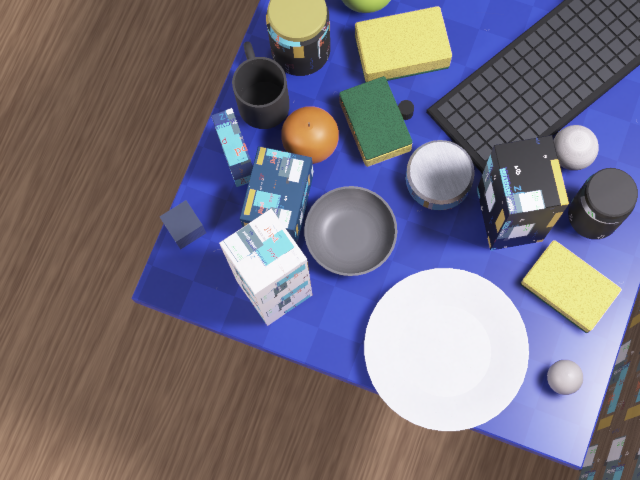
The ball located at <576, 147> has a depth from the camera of 1.3 m.
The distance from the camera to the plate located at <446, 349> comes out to 1.3 m.
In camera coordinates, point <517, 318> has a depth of 1.3 m.
